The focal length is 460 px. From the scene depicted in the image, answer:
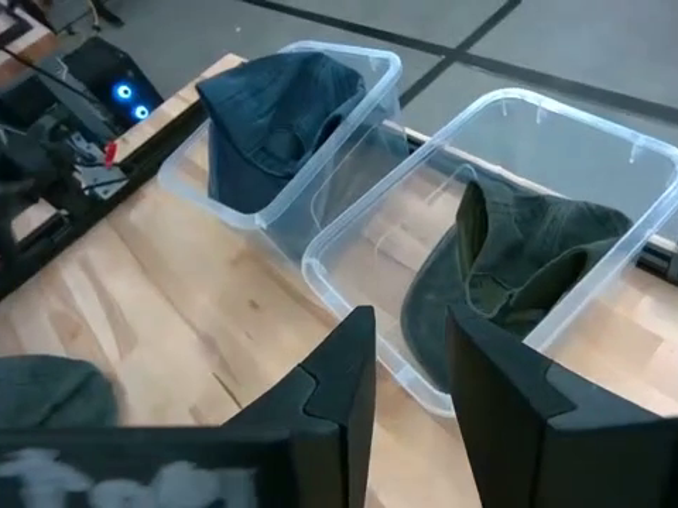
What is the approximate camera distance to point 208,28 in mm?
3281

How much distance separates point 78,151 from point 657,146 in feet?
2.891

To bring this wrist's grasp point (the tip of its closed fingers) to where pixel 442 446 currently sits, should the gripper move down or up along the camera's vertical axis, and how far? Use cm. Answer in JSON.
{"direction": "down", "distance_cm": 15.0}

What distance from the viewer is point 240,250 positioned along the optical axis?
2.046ft

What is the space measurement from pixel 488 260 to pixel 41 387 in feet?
1.716

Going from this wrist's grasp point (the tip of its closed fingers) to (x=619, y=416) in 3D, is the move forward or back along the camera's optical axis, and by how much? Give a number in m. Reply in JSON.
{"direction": "back", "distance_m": 0.052}

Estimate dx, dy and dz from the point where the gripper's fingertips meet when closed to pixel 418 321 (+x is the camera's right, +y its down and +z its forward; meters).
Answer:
(0.059, 0.047, 0.337)

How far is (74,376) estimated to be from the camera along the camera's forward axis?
56.7cm

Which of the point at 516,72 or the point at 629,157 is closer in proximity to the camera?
the point at 629,157

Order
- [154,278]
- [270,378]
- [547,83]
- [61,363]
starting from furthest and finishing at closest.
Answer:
1. [547,83]
2. [154,278]
3. [61,363]
4. [270,378]

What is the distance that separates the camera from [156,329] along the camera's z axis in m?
0.596

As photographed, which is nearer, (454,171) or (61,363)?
(454,171)

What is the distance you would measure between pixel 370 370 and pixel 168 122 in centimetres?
86.5

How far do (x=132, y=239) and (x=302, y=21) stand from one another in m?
2.575

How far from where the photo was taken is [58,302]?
692 mm

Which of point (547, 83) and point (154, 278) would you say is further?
point (547, 83)

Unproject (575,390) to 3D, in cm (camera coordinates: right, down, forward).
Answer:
(3.4, 2.0, 6.3)

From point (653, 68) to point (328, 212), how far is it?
71.45 inches

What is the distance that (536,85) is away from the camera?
1.846 meters

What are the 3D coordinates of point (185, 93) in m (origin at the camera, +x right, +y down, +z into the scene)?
(-0.298, -0.314, 0.923)

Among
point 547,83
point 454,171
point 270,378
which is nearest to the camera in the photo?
point 454,171

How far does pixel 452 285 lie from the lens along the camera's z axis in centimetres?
42.6

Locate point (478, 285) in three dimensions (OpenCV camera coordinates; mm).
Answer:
(124, 28, 400)

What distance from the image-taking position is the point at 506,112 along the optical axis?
407mm

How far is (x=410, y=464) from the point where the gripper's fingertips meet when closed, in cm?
33.6

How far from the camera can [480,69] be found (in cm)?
203.6
